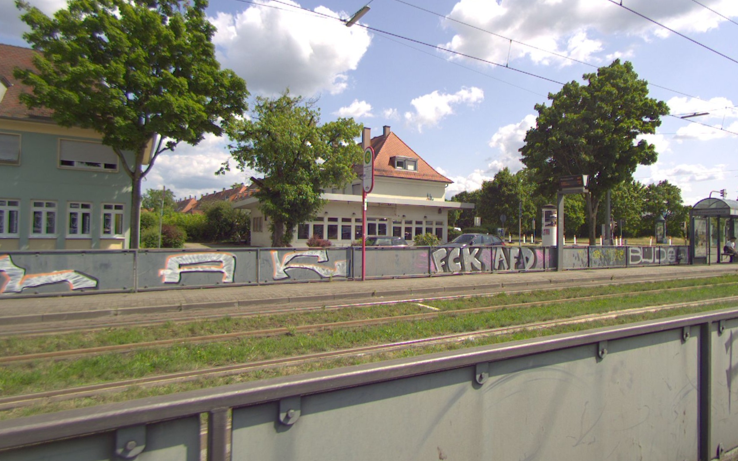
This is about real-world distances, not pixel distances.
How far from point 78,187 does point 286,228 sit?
10253mm

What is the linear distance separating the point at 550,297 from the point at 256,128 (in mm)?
17039

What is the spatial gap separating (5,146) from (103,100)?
8340 millimetres

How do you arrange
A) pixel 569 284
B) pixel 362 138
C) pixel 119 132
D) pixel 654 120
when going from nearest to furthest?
pixel 569 284 → pixel 119 132 → pixel 654 120 → pixel 362 138

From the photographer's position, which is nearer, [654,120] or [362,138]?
[654,120]

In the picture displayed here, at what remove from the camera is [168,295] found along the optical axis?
8.96m

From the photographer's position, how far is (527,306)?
8.72 meters

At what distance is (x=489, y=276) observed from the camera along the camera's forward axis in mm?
12483

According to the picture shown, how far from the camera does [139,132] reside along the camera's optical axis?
20.4 m

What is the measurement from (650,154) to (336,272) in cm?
2643

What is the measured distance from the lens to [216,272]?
10.2 meters

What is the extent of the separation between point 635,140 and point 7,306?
32654 mm

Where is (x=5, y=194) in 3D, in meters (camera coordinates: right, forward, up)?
(-16.73, 20.66, 1.59)

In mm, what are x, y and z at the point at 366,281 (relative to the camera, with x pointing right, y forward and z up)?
(-50, 11123, -1239)

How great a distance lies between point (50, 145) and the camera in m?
21.4

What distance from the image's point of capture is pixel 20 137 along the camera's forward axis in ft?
68.4

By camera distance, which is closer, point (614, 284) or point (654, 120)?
point (614, 284)

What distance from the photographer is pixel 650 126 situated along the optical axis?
3152 cm

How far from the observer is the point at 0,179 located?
20.6 meters

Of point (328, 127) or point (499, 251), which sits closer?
point (499, 251)

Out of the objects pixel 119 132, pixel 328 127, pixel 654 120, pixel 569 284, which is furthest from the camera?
pixel 654 120

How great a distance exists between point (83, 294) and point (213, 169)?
1631cm

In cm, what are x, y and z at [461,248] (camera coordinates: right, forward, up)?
(296, 1383, -53)
